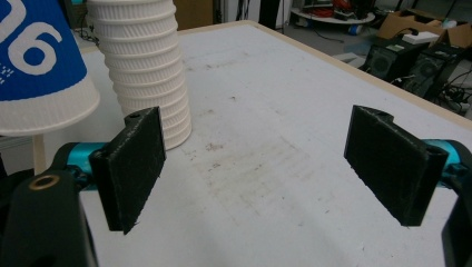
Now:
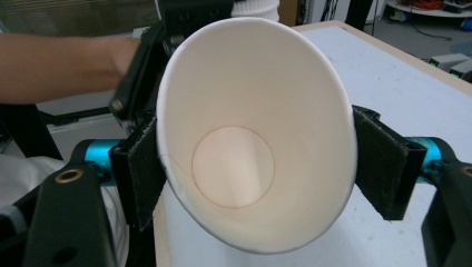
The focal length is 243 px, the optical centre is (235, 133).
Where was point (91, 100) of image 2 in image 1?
out of view
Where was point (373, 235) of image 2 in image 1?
[303, 221]
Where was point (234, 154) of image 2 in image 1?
hidden
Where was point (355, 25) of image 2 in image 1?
[266, 24]
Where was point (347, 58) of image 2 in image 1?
[261, 52]
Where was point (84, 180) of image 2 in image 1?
on the gripper
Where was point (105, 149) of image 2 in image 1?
on the gripper
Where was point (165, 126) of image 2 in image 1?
moved
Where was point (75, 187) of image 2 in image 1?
on the gripper
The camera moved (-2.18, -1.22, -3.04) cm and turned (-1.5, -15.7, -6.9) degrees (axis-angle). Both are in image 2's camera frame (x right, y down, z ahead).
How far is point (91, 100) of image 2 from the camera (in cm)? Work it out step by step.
Same point in image 1: out of view, so can't triangulate
Depth ~ 160.1 cm
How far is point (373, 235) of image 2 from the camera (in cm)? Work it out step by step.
Same point in image 1: (303, 221)
Lens distortion: small
Without the rotation = (303, 221) rotated by (1.5, 15.7, 6.9) degrees = (369, 236)
Parallax in x = 369 - 373 = -4 px, too small to triangulate
Depth ~ 23.8 cm
